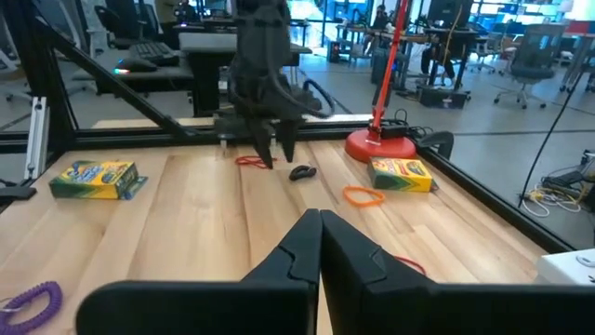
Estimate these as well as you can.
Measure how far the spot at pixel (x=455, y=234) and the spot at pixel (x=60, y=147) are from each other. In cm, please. Around 71.4 cm.
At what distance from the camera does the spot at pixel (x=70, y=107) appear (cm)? The camera is 60.2 cm from the spot at pixel (x=70, y=107).
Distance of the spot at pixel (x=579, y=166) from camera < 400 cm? Yes
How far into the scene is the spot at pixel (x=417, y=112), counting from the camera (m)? Maybe 3.762 m.
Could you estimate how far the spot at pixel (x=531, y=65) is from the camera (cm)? The depth is 400.0 cm.
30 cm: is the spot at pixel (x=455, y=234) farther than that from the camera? Yes
